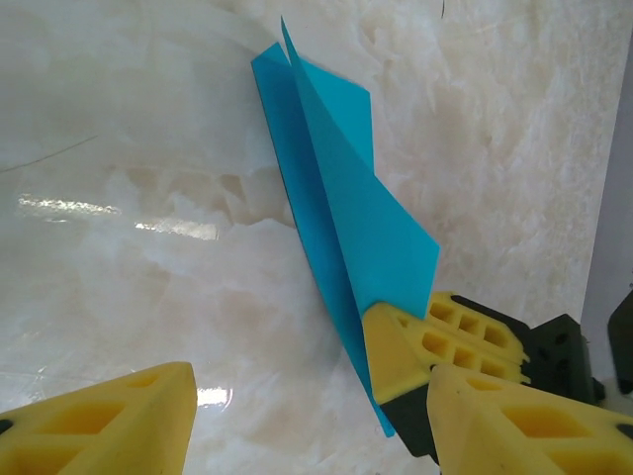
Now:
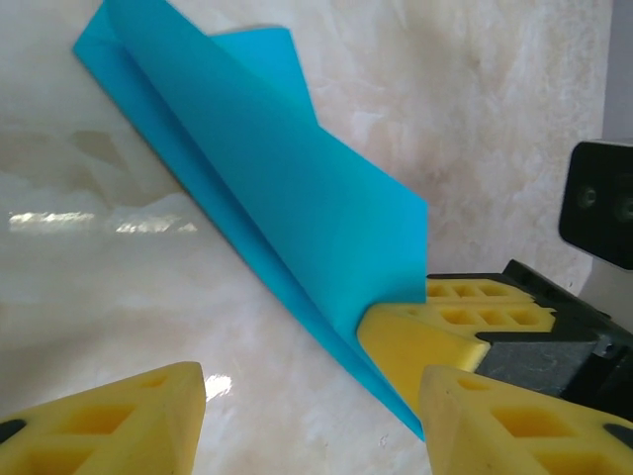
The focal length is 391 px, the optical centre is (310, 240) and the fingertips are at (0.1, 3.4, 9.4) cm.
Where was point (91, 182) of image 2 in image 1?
[225, 206]
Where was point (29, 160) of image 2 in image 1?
[196, 190]
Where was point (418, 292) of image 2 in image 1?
[419, 308]
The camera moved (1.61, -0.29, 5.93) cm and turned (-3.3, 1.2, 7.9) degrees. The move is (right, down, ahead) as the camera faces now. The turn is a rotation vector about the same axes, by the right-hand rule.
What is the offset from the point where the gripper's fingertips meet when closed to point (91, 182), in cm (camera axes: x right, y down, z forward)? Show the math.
In image 1: (225, 206)
Lens distortion: small
With the camera's turn undone = (225, 206) rotated by (3.3, -1.2, -7.9) degrees = (210, 196)
Shift in x = 210 - 91 = 119 px
Pixels from centre = 210 - 310 = -100 px
Depth = (focal length * move right - pixels from centre * move ahead) / shift = (391 * 1.61 - (-100) * 5.93) / 119 = (629.51 - (-593)) / 119 = 1222.51 / 119 = 10.3 cm
Right of the camera = (x - centre x) * depth / focal length = (91 - 310) * 10.3 / 391 = -5.8 cm
Down from the camera = (y - centre y) * depth / focal length = (182 - 240) * 10.3 / 391 = -1.5 cm
Offset = (right, down, depth) - fingertips = (-5.8, -1.5, 10.3) - (0.1, 3.4, 9.4) = (-5.9, -4.9, 0.9) cm
Between the fingers? no
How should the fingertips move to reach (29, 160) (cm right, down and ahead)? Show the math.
In image 1: (196, 190)
Lens distortion: small
With the camera's turn undone = (196, 190) rotated by (3.3, -1.2, -7.9) degrees = (179, 184)
Shift in x = 179 - 29 = 150 px
Pixels from centre = 179 - 310 = -131 px
Depth = (focal length * move right - pixels from centre * move ahead) / shift = (391 * 1.61 - (-131) * 5.93) / 150 = (629.51 - (-776.83)) / 150 = 1406.34 / 150 = 9.4 cm
Right of the camera: about -6.9 cm
Down from the camera: about -2.0 cm
Offset = (right, down, depth) - fingertips = (-6.9, -2.0, 9.4) - (0.1, 3.4, 9.4) = (-7.0, -5.4, 0.0) cm
Between the fingers? no
